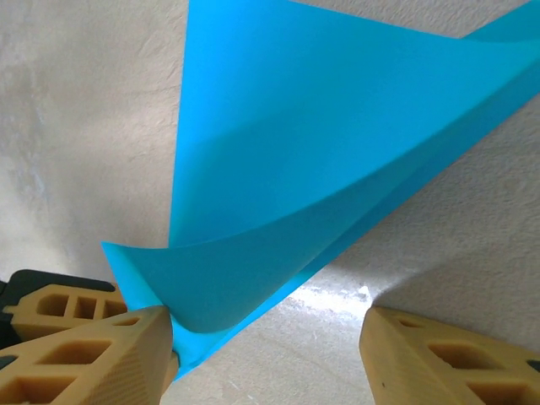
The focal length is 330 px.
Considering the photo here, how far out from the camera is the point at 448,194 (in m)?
0.072

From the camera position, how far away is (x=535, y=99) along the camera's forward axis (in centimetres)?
6.0

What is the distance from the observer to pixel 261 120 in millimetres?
94

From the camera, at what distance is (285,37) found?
8.4 cm

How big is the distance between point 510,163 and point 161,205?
114mm

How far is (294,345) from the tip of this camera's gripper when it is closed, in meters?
0.023

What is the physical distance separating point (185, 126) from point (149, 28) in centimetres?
3.6

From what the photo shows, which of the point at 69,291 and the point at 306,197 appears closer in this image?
the point at 306,197

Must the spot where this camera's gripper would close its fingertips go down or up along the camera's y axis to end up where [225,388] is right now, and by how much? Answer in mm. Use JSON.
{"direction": "down", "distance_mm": 45}

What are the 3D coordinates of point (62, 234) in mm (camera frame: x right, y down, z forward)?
(-123, 21, 197)

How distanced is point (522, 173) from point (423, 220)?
21mm

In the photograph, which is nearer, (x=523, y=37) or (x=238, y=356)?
(x=523, y=37)

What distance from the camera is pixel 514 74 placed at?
61 mm

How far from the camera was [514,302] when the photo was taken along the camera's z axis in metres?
0.070

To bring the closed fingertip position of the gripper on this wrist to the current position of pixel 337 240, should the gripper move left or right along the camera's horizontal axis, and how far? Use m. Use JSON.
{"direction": "right", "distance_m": 0.018}

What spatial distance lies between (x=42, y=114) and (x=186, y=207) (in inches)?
4.50

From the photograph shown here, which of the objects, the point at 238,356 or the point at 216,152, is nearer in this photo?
the point at 216,152

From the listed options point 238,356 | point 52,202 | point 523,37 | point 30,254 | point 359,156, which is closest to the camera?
point 523,37

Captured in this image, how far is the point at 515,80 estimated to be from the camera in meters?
0.061

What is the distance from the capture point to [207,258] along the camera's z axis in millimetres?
114

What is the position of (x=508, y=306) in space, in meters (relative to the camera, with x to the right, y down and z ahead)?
(0.052, 0.023, 0.071)

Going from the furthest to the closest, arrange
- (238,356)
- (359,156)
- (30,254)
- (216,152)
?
(30,254) > (238,356) > (216,152) > (359,156)

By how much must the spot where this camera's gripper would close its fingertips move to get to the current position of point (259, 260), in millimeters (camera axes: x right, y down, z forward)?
(-3, -15, 10)

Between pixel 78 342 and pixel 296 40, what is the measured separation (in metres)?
0.087

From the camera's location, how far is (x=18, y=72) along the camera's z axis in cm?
17.8

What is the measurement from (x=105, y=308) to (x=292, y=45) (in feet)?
0.434

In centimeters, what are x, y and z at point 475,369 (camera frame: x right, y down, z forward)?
(3.9, 3.1, 6.1)
